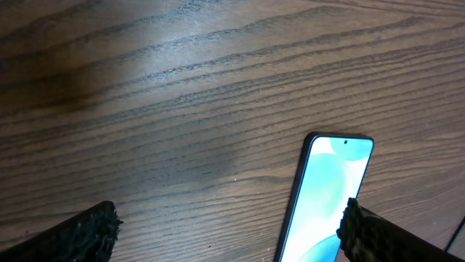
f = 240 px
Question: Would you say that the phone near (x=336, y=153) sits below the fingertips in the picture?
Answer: no

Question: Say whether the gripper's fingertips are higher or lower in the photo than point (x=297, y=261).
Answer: higher

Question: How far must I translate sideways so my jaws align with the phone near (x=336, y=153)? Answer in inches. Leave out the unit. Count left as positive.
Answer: -4

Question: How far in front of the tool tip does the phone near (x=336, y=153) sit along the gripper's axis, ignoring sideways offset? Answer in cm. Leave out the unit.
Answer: 10

